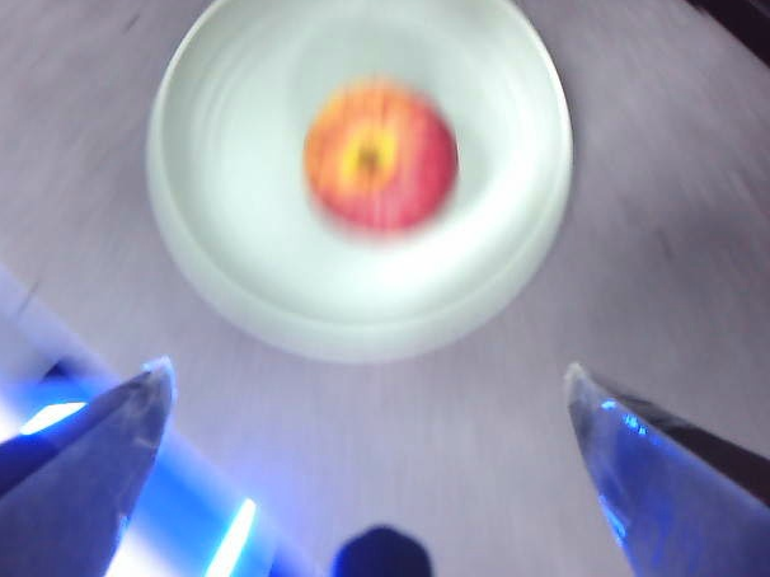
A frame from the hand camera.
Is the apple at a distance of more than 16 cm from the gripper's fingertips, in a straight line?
Nope.
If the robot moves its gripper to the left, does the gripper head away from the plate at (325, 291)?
Nope.
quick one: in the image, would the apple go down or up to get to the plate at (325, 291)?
down
